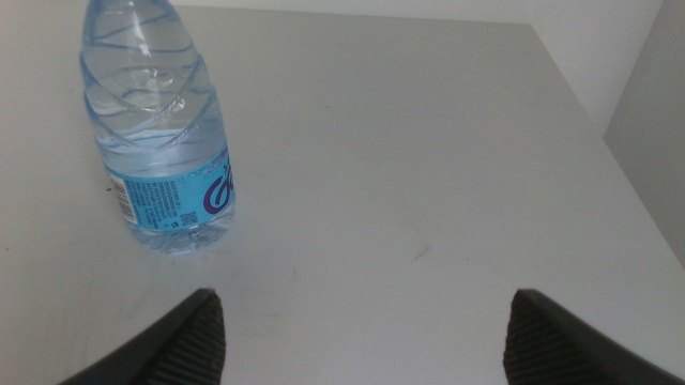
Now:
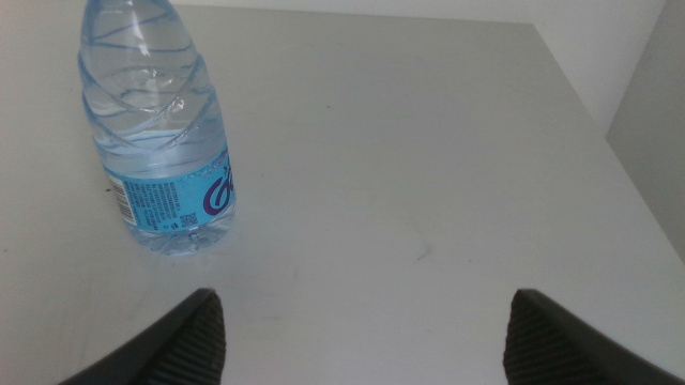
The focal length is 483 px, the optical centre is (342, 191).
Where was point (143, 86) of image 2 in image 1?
[144, 85]
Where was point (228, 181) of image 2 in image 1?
[228, 180]
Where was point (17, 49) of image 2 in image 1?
[18, 49]
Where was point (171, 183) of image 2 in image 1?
[172, 182]
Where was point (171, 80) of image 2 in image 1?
[172, 80]
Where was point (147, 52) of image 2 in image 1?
[148, 53]
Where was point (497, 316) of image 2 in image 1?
[494, 314]
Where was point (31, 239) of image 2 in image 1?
[32, 237]
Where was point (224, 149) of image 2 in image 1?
[224, 148]
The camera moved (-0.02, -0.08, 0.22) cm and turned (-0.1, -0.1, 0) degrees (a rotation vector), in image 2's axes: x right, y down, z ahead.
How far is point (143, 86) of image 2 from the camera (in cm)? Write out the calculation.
Match in image 1: (144, 85)
Lens distortion: small
Corrected for the turn = (144, 85) rotated by (0.1, 0.1, 0) degrees = (145, 84)
Disparity in x = 145 - 143 = 2 px, too small to triangulate
Depth by eye ≈ 21.7 cm
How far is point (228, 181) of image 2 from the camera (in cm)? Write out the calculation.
Match in image 1: (228, 180)
Lens distortion: small
Corrected for the turn = (228, 180) rotated by (0.1, 0.1, 0) degrees = (229, 179)
Disparity in y = 179 - 181 = -2 px, too small to triangulate
Depth by eye ≈ 27.9 cm
